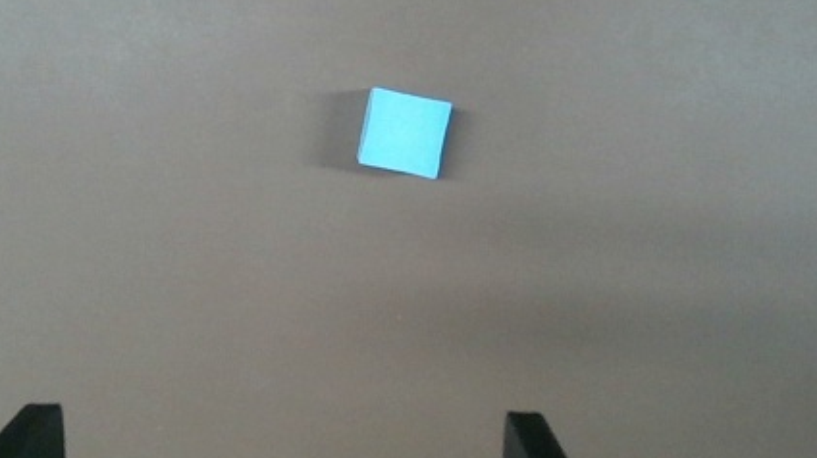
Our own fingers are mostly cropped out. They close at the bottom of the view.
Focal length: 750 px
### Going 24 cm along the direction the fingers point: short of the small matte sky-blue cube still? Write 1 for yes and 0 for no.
1

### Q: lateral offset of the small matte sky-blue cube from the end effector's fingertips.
6.6 cm right.

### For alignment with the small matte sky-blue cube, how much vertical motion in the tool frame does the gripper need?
6.1 cm up.

